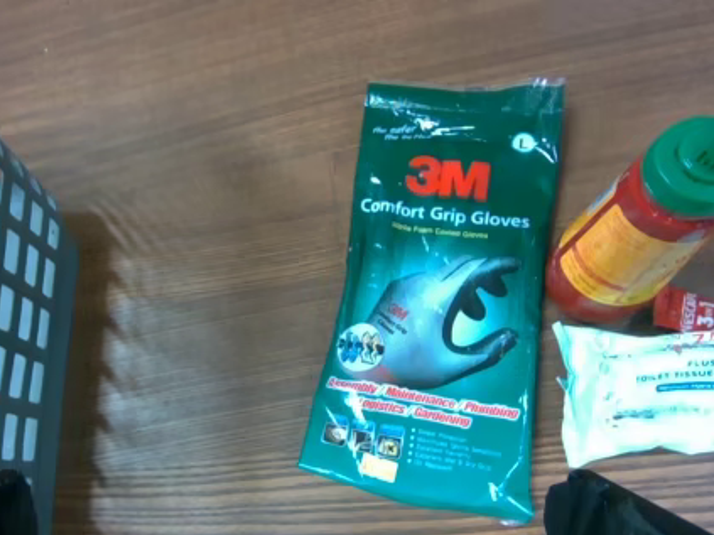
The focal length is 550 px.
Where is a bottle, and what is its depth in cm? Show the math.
Pixel: (627, 245)
Edge pixels: (629, 167), (704, 242)
Size in the image = sqrt((704 - 629)**2 + (242 - 167)**2) = 106 px
Real size ~ 4.7 cm
Depth = focal length * real size / size in the image = 550 * 4.7 / 106 = 24.4 cm
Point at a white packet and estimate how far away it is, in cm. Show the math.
Pixel: (691, 394)
Edge pixels: (683, 332), (692, 452)
Size in the image = sqrt((692 - 683)**2 + (452 - 332)**2) = 120 px
Real size ~ 6.6 cm
Depth = focal length * real size / size in the image = 550 * 6.6 / 120 = 30.2 cm
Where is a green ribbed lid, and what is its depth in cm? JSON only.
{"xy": [706, 161], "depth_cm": 21.0}
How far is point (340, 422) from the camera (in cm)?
34.1
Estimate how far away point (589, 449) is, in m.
0.308
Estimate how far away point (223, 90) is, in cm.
46.1
